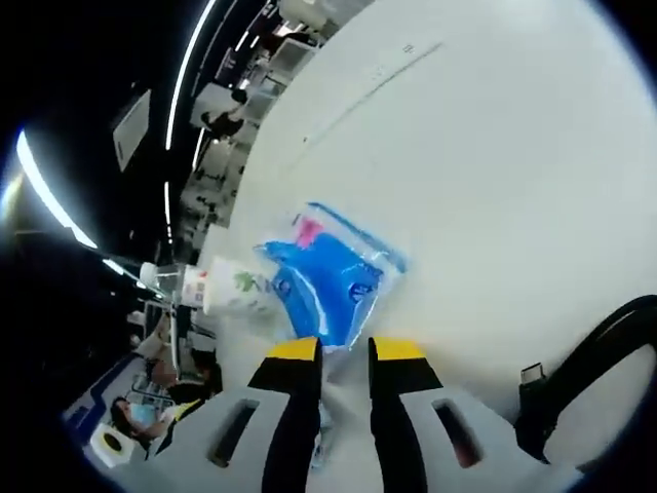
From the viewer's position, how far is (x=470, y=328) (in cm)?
8.1

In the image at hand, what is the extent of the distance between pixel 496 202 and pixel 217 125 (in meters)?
3.825

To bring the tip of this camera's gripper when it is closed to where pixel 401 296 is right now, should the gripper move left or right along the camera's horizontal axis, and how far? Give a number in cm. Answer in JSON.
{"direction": "right", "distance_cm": 2.3}

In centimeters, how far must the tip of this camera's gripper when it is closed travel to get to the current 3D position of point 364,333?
0.6

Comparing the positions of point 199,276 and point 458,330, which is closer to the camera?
point 458,330

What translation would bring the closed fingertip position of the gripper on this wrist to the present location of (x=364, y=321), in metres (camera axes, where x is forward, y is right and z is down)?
(0.001, 0.004, -0.004)

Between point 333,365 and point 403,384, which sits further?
point 333,365

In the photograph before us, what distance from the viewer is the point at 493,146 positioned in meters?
0.089

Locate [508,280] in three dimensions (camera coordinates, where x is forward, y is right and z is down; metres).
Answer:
(0.073, 0.073, 0.018)

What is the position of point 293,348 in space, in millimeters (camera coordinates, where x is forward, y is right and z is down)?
(88, -22, 49)

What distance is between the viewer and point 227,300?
190mm

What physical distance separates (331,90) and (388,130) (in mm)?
212

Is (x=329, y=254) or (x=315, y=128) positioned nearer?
(x=329, y=254)

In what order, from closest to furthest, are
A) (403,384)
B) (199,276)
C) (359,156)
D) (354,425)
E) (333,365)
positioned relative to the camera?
(403,384) → (354,425) → (333,365) → (359,156) → (199,276)

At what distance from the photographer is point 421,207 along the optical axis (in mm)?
121

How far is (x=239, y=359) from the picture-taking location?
0.321m

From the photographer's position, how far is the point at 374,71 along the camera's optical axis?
0.679 ft

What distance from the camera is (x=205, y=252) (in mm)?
1914

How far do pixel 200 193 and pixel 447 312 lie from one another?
5380mm

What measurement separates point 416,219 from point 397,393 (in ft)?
0.308

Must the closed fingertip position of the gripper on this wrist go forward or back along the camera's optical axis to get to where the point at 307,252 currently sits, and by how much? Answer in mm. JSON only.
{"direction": "forward", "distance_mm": 48}

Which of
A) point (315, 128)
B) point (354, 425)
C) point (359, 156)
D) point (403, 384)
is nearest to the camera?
point (403, 384)

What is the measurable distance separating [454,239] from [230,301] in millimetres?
202

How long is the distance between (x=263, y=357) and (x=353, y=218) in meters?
0.217

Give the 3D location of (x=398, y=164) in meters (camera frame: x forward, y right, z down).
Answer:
(0.144, 0.041, -0.053)

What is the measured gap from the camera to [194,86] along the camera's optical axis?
117.43 inches

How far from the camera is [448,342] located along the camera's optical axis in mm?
87
